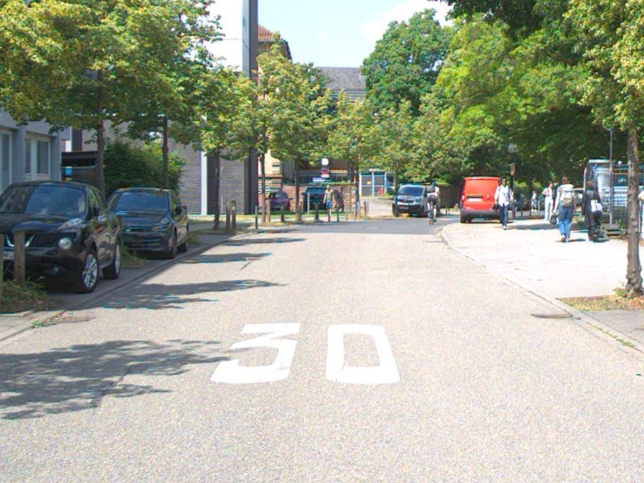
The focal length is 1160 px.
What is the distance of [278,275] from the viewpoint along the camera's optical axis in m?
20.4

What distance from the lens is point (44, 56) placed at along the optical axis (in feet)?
45.1

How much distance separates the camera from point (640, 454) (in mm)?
6637

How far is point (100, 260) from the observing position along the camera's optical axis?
714 inches

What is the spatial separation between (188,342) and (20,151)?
1008 inches

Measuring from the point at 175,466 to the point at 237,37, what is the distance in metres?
59.7

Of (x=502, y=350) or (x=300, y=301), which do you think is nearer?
(x=502, y=350)

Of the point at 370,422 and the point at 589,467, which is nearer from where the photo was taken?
the point at 589,467

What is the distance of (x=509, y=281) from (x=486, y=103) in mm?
37149

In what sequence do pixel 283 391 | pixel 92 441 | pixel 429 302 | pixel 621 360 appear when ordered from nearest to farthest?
pixel 92 441 → pixel 283 391 → pixel 621 360 → pixel 429 302

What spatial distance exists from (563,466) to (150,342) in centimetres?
632

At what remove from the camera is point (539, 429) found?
746 cm

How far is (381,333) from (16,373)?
3.87 meters

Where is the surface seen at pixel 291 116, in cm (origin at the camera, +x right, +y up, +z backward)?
(-118, 470, -4634)

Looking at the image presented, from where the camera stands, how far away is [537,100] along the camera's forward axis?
51.4 m

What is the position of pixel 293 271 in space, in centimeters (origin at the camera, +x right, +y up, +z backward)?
(-51, -52, -2122)

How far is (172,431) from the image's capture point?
7503 millimetres

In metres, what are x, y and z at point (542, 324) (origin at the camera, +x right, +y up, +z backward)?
(2.55, -0.92, -13.35)

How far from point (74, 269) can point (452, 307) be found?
561 centimetres

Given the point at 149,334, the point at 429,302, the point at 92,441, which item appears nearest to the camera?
the point at 92,441

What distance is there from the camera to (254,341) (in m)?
11.6

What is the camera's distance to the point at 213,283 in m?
19.8

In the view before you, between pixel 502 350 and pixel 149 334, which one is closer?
pixel 502 350
